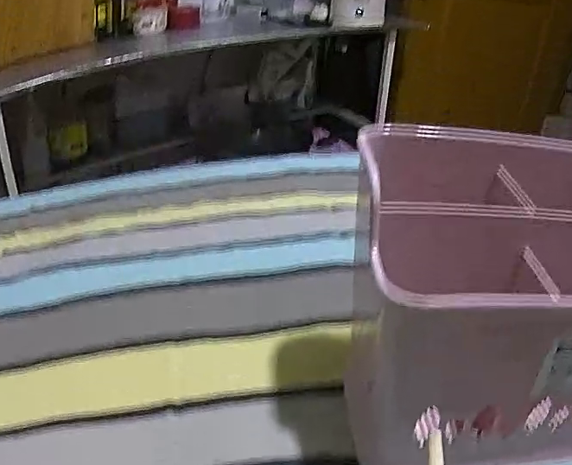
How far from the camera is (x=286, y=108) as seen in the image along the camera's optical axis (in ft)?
5.438

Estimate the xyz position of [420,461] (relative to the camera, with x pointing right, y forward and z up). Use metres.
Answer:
(0.061, 0.226, -0.106)

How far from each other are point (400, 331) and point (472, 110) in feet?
5.880

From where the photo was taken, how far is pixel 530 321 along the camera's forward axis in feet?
0.598

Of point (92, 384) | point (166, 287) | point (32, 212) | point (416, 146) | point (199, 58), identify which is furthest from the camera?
point (199, 58)

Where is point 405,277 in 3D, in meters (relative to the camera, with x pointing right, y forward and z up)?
(0.051, 0.223, -0.019)

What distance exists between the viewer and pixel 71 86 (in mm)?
1354

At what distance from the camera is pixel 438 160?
0.249 metres

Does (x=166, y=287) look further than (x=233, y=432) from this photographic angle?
Yes

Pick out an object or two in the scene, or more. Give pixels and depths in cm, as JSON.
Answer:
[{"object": "striped tablecloth", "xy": [97, 404], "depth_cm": 28.1}, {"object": "steel counter", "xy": [165, 47], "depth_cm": 115.5}, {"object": "pink basket", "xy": [517, 306], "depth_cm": 17.8}]

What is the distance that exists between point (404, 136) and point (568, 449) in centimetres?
18.0

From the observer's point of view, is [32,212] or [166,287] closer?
[166,287]

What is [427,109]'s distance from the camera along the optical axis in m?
1.703

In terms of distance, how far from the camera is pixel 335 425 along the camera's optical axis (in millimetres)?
261

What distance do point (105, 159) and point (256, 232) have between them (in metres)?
1.168

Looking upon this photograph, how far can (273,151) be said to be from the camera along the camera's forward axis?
1455 millimetres

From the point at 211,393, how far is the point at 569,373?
187 millimetres

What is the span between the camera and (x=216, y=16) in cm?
152.1
